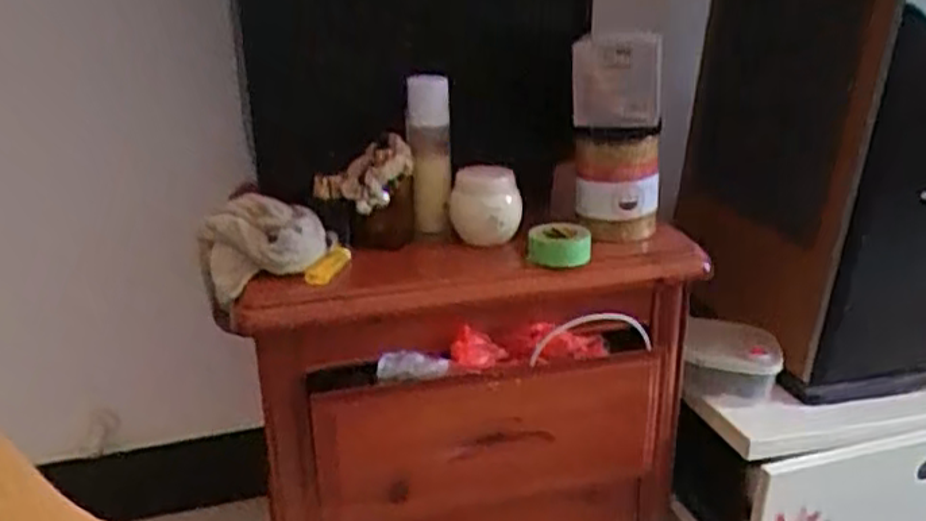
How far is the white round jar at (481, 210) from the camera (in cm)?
84.7
